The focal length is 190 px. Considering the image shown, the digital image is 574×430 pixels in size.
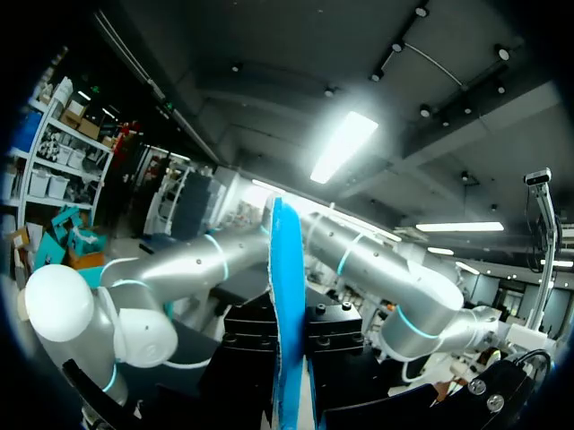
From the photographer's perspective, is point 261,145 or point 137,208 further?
point 261,145

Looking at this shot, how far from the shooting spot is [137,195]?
3198 mm

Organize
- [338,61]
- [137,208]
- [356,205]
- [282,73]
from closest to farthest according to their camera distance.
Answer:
1. [338,61]
2. [282,73]
3. [137,208]
4. [356,205]

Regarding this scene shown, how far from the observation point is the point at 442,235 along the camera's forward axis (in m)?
3.996

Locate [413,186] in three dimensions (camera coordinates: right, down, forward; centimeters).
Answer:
(240.9, -66.8, 320.4)

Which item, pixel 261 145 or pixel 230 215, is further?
pixel 230 215

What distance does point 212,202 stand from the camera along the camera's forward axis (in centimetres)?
183.3

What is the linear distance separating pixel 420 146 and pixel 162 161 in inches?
200.33

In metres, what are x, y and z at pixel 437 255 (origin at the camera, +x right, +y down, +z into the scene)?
(4.799, 1.180, 4.869)

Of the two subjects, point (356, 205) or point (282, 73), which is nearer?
point (282, 73)

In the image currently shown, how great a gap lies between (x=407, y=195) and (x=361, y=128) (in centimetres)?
275.9

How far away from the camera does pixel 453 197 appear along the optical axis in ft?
8.409

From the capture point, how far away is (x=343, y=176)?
164.80 inches

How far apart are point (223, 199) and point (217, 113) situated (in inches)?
94.39

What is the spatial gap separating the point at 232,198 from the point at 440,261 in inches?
275.36

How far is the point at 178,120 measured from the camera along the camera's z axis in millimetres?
3062

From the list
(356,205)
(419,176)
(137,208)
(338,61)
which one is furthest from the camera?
(356,205)

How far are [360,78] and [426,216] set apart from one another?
12.444ft

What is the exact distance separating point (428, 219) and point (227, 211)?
5335 mm

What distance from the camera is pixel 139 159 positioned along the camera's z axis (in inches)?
120.14

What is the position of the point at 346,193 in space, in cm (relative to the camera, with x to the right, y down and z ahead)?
(131.2, -65.7, 443.8)

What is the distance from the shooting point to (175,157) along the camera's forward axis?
4.111 metres

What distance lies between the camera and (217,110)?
3.512 metres
